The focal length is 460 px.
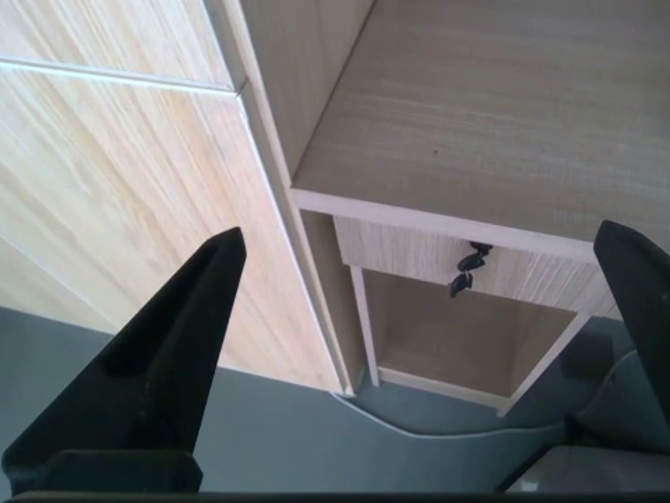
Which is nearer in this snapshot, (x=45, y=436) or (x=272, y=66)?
(x=45, y=436)

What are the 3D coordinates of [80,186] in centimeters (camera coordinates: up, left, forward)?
(6.4, 24.9, 47.1)

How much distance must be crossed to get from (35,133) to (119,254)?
8.41 inches

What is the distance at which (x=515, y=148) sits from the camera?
40.0cm

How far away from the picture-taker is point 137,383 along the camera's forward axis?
8.2 centimetres

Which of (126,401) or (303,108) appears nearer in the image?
(126,401)

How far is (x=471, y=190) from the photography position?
1.242ft

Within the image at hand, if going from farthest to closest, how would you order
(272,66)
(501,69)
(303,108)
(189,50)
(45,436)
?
(501,69), (303,108), (272,66), (189,50), (45,436)

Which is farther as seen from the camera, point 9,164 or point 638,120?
point 9,164

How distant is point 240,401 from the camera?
3.321ft

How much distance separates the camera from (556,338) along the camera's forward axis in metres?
0.571

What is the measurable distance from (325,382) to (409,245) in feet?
1.673

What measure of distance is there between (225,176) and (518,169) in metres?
0.250

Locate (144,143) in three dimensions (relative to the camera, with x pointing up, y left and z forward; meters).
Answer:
(0.087, 0.153, 0.384)

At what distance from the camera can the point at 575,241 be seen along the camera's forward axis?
1.128ft

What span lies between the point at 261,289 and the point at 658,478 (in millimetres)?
834

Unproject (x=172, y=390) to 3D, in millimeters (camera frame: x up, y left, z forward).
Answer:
(-27, 31, 90)

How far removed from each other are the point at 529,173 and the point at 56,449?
387 millimetres

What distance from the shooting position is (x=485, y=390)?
848 mm

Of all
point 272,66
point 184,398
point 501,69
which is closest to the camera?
point 184,398

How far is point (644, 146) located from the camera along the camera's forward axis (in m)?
0.389

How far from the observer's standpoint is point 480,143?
1.332 ft

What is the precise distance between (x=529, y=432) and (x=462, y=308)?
289 mm
